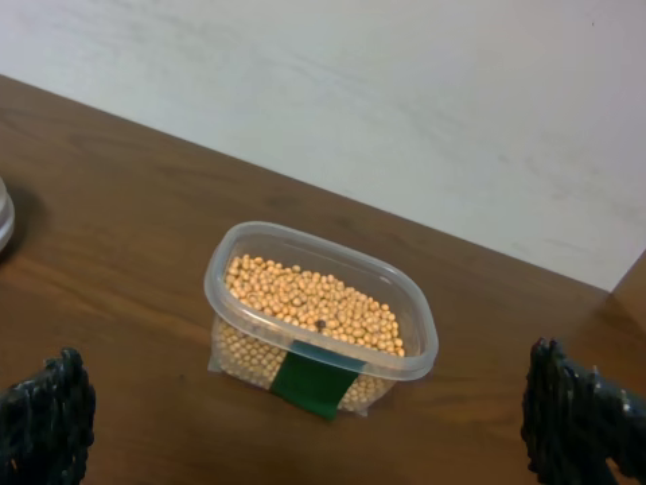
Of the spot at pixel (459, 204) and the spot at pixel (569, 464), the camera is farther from the spot at pixel (459, 204).
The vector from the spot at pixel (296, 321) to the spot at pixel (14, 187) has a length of 29.8cm.
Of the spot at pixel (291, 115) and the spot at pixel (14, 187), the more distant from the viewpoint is the spot at pixel (291, 115).
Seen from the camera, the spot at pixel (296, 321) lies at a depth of 27.8cm.
